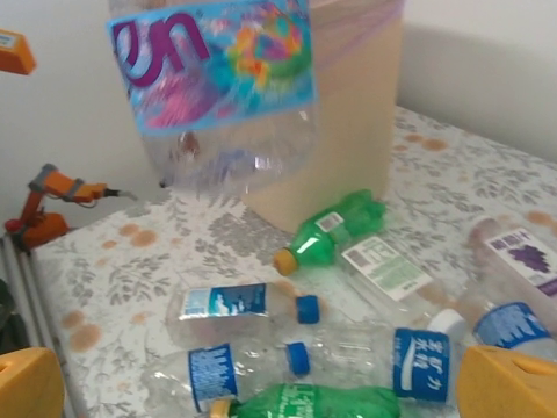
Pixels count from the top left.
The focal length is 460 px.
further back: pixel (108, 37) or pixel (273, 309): Pixel (108, 37)
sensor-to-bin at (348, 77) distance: 52 cm
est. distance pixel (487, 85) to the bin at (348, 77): 39 cm
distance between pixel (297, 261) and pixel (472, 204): 27 cm
